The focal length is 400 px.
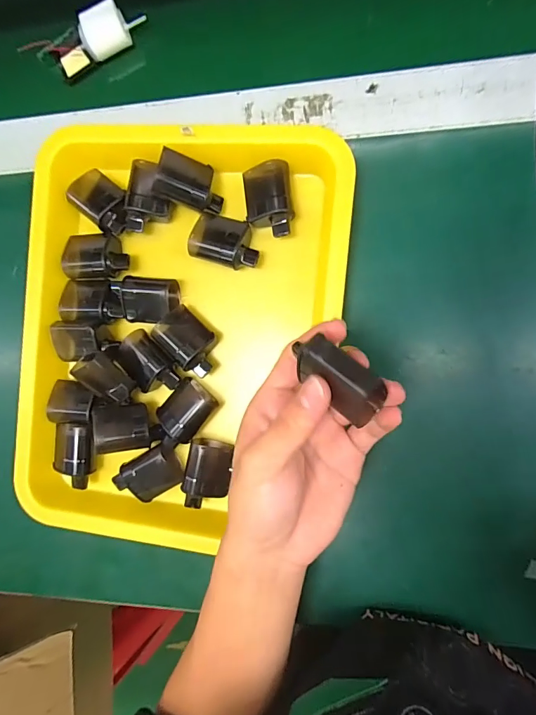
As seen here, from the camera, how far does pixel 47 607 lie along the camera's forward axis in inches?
18.06

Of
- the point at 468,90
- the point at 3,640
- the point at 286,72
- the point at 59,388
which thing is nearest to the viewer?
the point at 468,90

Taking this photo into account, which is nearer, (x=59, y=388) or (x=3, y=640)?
(x=59, y=388)

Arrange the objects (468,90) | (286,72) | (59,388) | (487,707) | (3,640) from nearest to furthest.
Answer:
1. (487,707)
2. (468,90)
3. (59,388)
4. (3,640)
5. (286,72)

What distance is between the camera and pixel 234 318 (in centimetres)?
33.8

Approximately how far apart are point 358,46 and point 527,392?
0.78 m

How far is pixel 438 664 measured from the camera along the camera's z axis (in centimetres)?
26.5

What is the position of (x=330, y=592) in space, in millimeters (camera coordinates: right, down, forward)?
(52, 194, 327)

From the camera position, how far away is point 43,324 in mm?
347

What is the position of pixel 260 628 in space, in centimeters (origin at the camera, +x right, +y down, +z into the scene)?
(-0.4, 17.1, 25.0)

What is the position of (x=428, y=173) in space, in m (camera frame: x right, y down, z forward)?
(0.124, -0.142, 0.305)

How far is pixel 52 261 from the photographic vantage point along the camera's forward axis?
348 mm

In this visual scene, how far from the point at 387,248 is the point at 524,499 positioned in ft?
0.71

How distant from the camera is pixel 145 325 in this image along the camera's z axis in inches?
13.58

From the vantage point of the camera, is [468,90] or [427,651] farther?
[468,90]

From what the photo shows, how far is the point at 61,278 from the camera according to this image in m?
0.35

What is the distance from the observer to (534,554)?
0.28m

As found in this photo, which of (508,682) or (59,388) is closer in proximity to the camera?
(508,682)

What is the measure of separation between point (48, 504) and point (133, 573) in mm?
96

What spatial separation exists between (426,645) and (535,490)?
0.14 metres

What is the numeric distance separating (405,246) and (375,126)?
97 mm

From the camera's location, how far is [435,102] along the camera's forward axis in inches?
12.01
